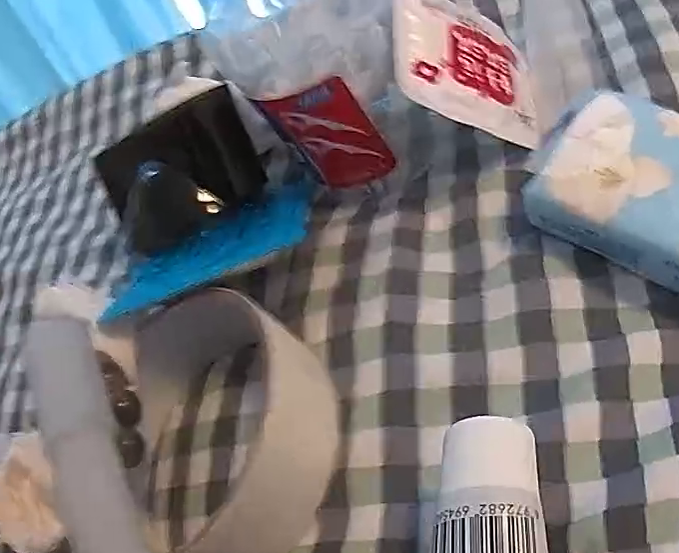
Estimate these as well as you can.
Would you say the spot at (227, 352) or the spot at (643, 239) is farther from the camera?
The spot at (227, 352).
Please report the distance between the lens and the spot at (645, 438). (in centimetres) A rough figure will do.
About 13 centimeters.
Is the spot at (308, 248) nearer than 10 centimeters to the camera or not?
No.
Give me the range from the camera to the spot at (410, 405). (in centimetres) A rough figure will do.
About 16 centimeters.
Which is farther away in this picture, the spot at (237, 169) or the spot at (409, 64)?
The spot at (237, 169).
